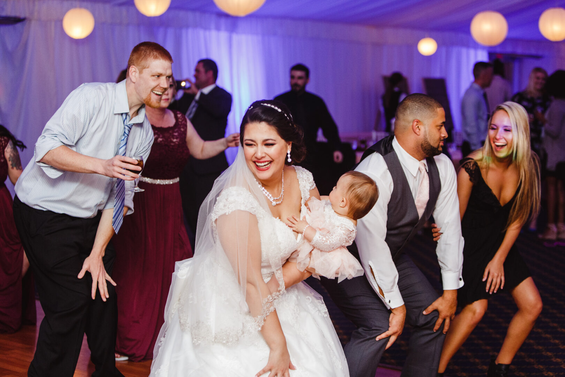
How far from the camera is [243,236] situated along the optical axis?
189 cm

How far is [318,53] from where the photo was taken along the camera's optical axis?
931 centimetres

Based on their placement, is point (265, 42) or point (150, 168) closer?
point (150, 168)

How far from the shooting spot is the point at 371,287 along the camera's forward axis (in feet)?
8.25

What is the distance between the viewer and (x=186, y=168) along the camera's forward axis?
5.23 m

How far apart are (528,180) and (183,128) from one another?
1974mm

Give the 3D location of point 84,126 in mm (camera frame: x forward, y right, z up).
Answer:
(2213, -820, 255)

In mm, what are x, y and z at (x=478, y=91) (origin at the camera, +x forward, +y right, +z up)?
(5922, 2167, 1067)

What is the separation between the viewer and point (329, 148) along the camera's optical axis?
240 inches

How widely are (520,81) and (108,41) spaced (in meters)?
9.69

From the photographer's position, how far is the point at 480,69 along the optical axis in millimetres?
5871

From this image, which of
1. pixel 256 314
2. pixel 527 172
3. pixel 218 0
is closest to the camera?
pixel 256 314

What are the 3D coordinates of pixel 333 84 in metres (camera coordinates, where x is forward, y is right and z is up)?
(9.59, 0.92, 1.86)

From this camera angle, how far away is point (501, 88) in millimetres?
7535

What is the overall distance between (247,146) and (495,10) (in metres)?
7.73

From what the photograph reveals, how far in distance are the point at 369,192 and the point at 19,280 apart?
2.56 m

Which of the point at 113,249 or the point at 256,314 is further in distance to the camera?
the point at 113,249

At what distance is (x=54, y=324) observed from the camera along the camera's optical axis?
2252mm

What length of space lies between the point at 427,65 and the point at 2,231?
8932 millimetres

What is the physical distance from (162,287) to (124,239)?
357 millimetres

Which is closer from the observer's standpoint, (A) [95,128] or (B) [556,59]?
(A) [95,128]

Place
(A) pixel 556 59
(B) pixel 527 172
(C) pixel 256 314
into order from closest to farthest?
(C) pixel 256 314 < (B) pixel 527 172 < (A) pixel 556 59

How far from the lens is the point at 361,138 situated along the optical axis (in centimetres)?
773
